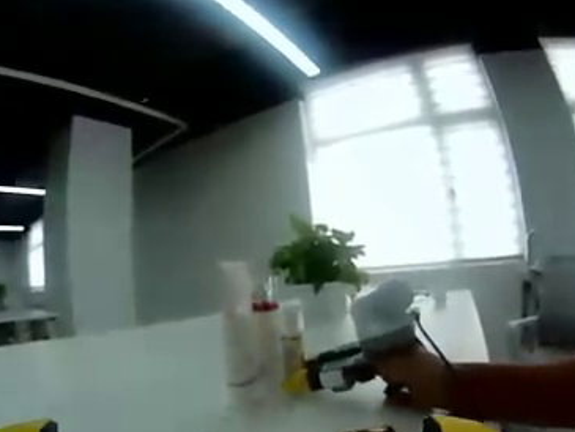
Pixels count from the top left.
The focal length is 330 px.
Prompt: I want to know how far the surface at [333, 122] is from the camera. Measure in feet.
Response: about 9.5 ft

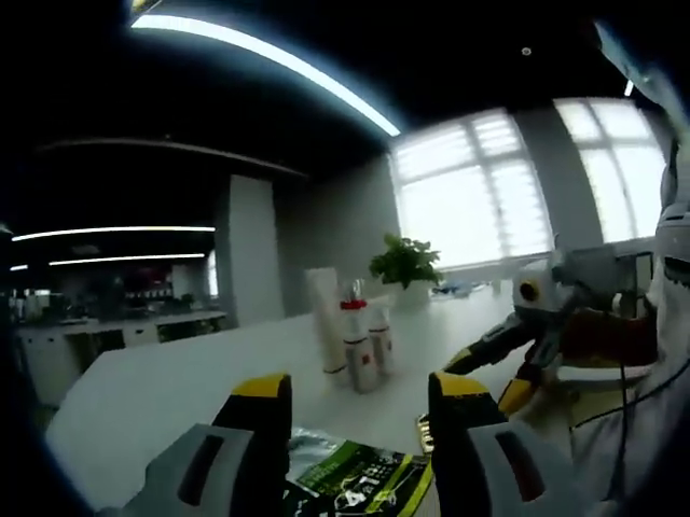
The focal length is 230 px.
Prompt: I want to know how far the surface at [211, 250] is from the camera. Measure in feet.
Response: about 14.3 ft

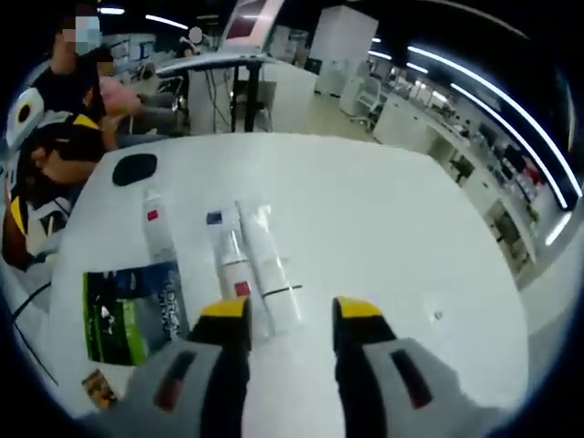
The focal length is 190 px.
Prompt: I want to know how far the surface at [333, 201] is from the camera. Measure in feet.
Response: about 1.0 ft

